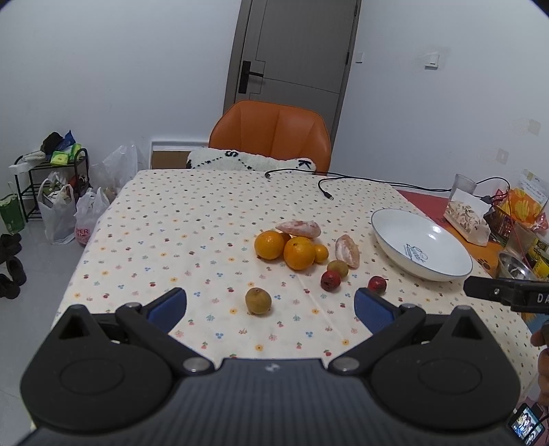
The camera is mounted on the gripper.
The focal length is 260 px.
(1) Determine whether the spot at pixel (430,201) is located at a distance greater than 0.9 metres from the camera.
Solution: No.
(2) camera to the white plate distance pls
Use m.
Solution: ~0.425 metres.
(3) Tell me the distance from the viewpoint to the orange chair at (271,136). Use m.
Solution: ~0.992 metres.
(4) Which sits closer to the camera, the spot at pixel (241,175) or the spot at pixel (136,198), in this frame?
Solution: The spot at pixel (136,198).
